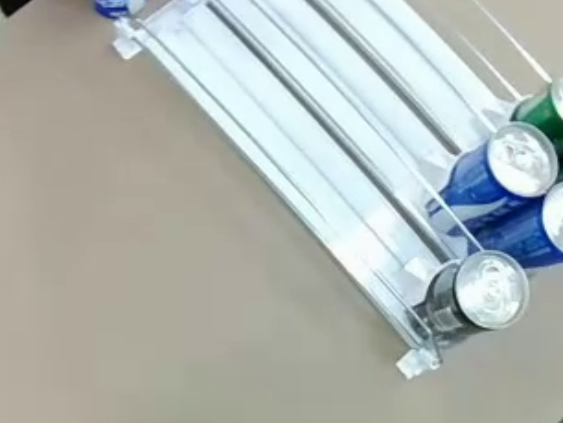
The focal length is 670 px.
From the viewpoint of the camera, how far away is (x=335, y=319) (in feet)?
1.738

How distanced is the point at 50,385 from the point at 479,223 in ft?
1.174

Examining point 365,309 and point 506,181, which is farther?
point 365,309

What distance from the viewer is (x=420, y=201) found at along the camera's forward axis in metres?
0.554

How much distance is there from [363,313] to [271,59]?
229 millimetres

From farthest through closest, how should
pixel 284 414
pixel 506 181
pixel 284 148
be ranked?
pixel 284 148 > pixel 284 414 > pixel 506 181

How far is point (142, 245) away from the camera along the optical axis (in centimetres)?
52.6

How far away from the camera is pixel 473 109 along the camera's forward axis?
583mm

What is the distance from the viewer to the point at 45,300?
50.7cm

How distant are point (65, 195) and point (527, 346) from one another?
0.411 m

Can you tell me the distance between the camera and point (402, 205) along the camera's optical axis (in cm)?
55.2

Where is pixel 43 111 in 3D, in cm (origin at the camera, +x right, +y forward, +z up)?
(-20.1, 54.4, 9.0)

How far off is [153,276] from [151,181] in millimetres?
79

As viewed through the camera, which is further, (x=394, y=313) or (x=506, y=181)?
(x=394, y=313)

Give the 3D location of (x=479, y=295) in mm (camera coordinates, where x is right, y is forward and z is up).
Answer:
(129, 419, -52)

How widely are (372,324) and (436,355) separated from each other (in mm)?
60

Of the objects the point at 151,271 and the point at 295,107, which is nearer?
the point at 151,271

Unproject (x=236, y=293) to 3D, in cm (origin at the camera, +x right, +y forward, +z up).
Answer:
(-3.6, 52.5, -6.5)

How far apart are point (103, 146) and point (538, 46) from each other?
42.1cm

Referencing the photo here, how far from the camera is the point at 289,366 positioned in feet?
1.694

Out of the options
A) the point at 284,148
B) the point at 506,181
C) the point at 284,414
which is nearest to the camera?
the point at 506,181

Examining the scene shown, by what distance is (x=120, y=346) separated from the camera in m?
0.505

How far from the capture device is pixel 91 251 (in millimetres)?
520
